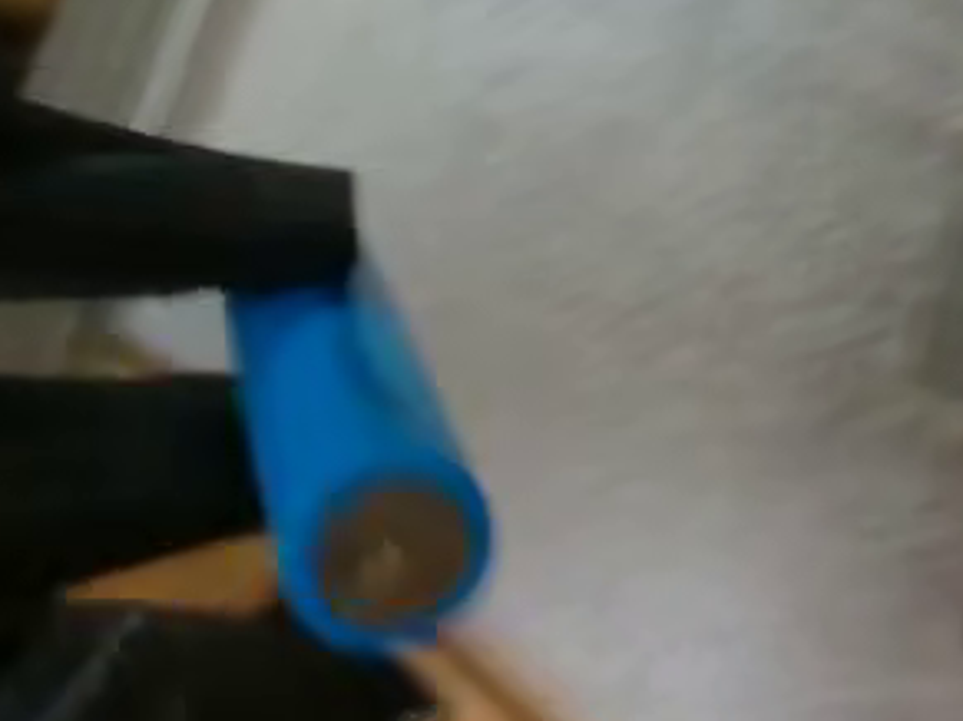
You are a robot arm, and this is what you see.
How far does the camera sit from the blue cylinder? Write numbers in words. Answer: Seven inches
